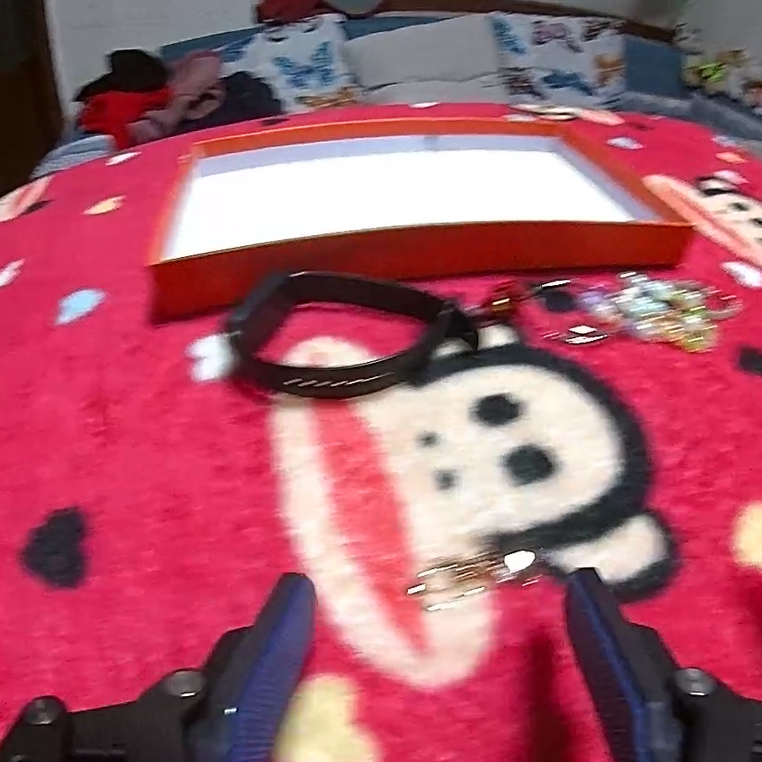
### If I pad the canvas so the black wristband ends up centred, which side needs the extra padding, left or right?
left

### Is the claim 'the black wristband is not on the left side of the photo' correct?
no

